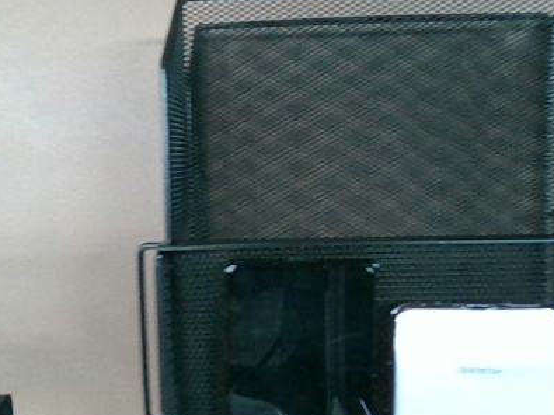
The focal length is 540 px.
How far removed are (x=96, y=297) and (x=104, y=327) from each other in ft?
0.075

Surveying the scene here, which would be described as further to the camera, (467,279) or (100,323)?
(100,323)

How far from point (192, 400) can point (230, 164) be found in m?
0.171

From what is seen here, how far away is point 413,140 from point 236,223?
13.5cm

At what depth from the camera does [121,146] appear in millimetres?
383

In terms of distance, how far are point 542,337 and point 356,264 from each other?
0.088 m

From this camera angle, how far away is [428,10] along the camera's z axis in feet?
1.252

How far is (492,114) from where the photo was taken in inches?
15.29

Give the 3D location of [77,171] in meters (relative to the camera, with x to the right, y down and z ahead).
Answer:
(-0.145, -0.026, 0.383)

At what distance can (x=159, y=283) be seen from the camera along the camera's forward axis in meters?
0.252

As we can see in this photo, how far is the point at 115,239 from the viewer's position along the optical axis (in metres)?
0.387

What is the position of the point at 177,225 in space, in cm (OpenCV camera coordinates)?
(-5.4, 0.9, 28.7)

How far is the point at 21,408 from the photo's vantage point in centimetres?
39.2

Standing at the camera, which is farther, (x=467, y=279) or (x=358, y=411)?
(x=467, y=279)

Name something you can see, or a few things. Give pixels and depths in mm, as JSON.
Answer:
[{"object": "long slim black phone", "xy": [281, 403], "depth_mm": 261}, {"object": "pale squarish phone", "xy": [477, 396], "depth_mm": 260}]

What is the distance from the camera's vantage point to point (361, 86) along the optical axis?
0.384 meters

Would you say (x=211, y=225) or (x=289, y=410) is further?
(x=211, y=225)

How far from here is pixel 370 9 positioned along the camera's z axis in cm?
37.9
